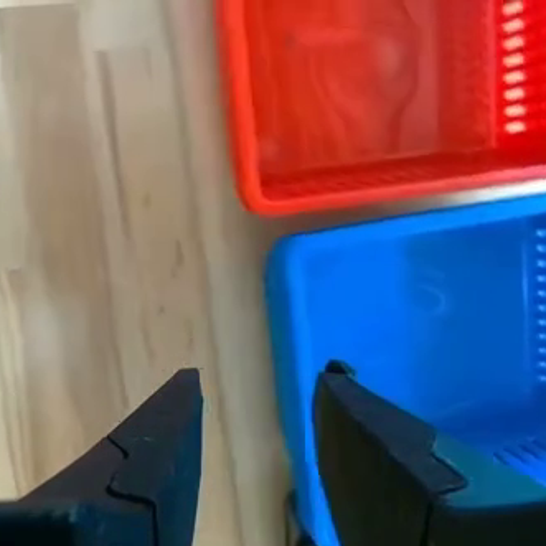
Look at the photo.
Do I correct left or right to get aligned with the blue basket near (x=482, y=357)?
Hmm, right.
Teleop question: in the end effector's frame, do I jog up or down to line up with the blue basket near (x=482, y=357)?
Move down.
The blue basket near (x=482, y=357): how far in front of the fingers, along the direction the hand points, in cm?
19.1 cm from the fingertips.
